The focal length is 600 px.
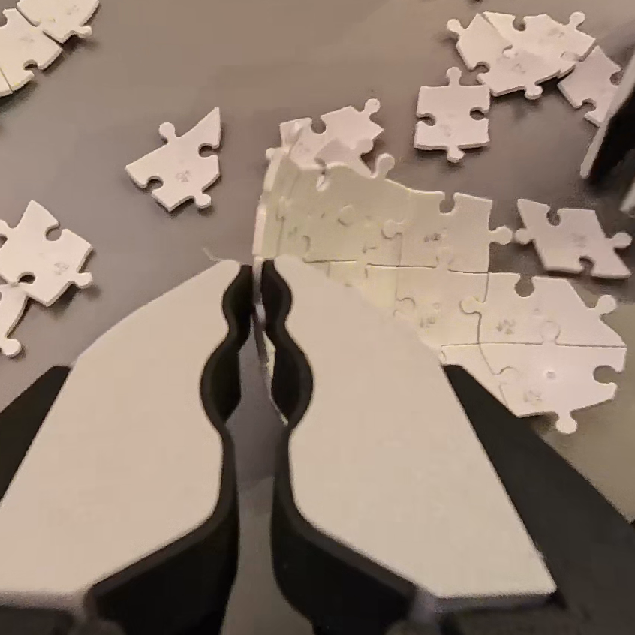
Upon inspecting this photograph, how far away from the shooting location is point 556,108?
0.240 m

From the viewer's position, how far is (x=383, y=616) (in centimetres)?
6.7

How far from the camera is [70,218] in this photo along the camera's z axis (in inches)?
7.82

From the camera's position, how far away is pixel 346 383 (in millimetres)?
92

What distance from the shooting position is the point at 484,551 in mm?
70

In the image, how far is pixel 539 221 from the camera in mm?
220

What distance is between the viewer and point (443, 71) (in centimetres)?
23.9
